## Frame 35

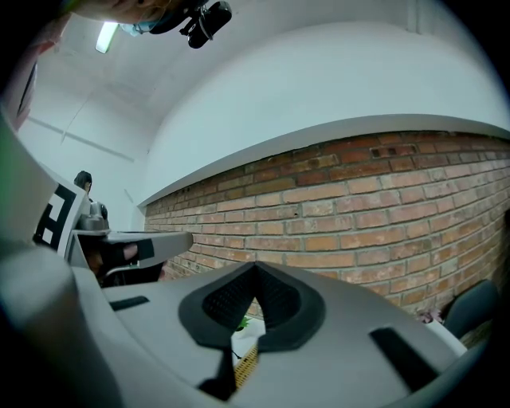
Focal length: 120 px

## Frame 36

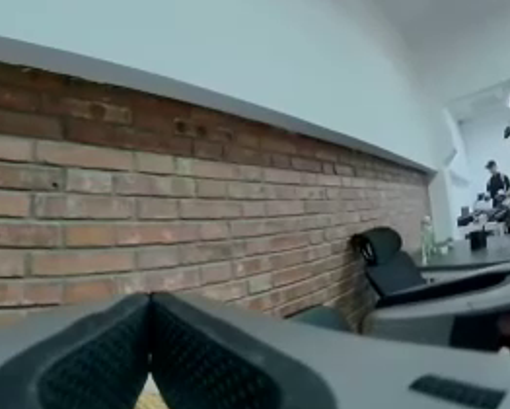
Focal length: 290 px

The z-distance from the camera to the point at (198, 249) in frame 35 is 626 mm.
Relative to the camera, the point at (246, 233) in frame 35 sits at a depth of 497 mm.
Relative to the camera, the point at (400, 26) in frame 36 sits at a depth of 3179 mm.
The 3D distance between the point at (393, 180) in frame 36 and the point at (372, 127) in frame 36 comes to 765 mm.
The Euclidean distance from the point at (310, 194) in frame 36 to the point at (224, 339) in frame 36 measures 1164 mm.
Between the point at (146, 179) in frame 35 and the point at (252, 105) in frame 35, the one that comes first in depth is the point at (252, 105) in frame 35.
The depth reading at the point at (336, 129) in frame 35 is 296 mm.
